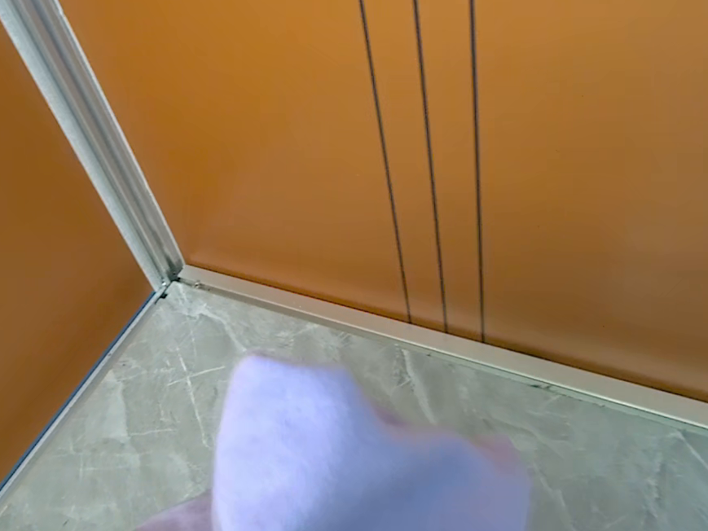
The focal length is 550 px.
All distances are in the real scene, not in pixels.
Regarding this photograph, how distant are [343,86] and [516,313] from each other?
24.6 centimetres

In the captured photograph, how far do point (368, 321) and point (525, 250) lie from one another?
0.18m

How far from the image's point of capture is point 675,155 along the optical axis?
378mm

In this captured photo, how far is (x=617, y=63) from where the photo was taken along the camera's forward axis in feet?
1.16

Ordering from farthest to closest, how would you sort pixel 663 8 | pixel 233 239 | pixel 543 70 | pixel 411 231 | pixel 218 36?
pixel 233 239, pixel 411 231, pixel 218 36, pixel 543 70, pixel 663 8

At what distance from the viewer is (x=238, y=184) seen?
56.5 cm

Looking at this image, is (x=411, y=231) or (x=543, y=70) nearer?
(x=543, y=70)

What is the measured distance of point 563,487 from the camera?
45.0 cm

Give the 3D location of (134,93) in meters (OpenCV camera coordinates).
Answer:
(-0.231, -0.169, 0.536)

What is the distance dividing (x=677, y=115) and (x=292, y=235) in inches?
13.48

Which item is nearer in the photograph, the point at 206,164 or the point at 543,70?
the point at 543,70

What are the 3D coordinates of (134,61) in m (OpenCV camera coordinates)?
(-0.217, -0.188, 0.504)

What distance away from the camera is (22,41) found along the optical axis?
1.586 ft

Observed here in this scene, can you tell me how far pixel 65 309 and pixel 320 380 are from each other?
1.946 ft

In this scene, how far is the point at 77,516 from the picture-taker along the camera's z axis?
47.8cm

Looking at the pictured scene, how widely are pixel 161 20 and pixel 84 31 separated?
0.362ft

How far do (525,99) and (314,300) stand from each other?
31.8 cm

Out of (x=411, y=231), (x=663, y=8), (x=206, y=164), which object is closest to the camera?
(x=663, y=8)

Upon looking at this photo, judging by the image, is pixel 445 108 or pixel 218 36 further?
pixel 218 36

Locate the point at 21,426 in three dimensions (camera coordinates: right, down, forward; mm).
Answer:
(-384, 175, 573)

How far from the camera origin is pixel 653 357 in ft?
1.64

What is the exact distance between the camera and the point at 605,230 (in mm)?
433

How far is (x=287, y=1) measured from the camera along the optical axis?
1.311ft
